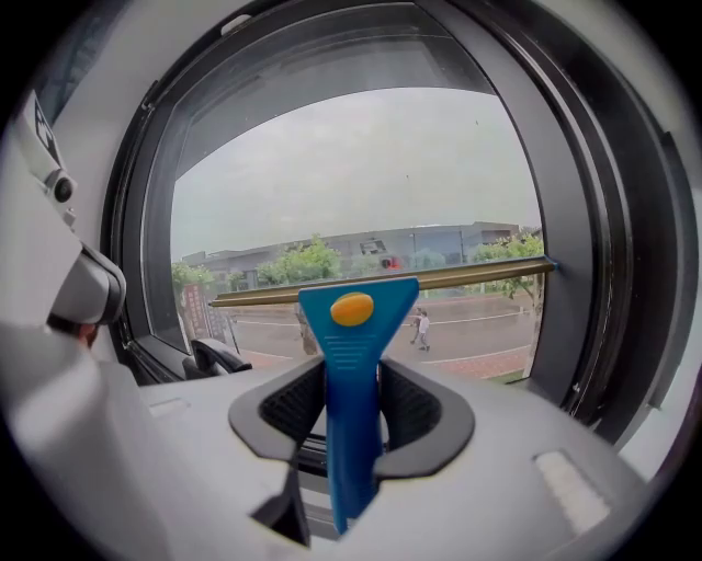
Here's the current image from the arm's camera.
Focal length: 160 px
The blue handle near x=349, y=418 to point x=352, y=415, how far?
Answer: 2 millimeters
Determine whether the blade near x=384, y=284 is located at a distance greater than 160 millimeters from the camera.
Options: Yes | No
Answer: No
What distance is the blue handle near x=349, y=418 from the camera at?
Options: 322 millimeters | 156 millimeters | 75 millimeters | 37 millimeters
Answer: 75 millimeters
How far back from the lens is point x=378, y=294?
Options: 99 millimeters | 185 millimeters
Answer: 99 millimeters
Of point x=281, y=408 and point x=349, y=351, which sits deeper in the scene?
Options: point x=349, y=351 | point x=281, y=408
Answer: point x=349, y=351
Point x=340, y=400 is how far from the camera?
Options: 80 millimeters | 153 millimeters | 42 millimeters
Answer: 80 millimeters
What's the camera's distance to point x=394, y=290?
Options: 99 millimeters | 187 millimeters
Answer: 99 millimeters
